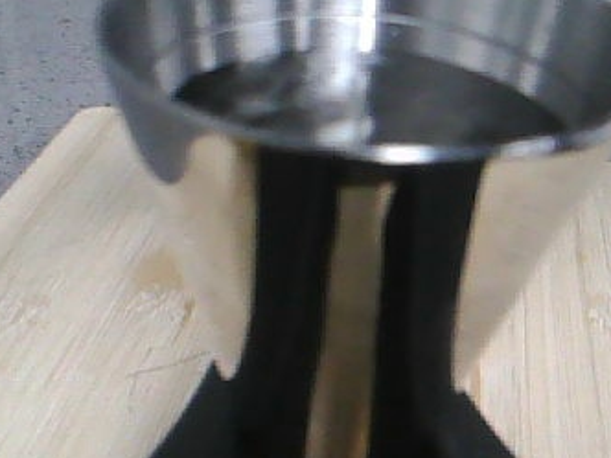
### Tell me: point (449,8) or point (26,286), which is nearer the camera?
point (449,8)

### Guess how far point (221,142) is from the lens. A rough figure will do.
61 mm

### Camera distance of point (392,8)? A rough figure will do.
97 mm

### Does point (166,311) lie farther from the camera than point (339,43)? True or false?
true

